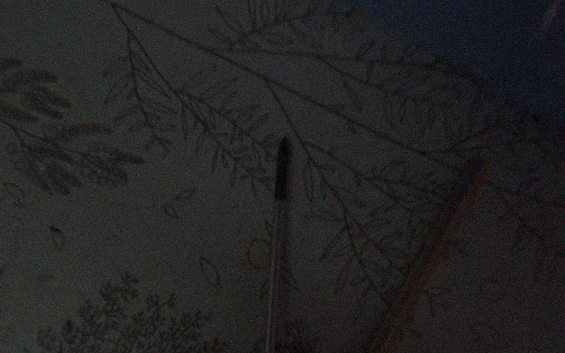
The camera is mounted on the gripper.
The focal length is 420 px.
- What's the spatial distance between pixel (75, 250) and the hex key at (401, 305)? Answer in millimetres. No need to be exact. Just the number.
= 85
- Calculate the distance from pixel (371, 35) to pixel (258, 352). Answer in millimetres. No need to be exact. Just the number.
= 84
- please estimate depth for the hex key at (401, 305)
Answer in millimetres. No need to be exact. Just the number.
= 106
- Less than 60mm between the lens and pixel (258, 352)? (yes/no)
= No
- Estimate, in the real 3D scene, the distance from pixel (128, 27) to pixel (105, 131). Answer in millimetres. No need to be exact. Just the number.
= 26
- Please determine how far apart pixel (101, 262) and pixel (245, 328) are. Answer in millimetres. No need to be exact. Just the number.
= 41
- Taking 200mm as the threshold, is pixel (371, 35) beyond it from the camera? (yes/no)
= No
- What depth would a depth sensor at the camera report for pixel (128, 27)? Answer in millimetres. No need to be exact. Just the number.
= 111
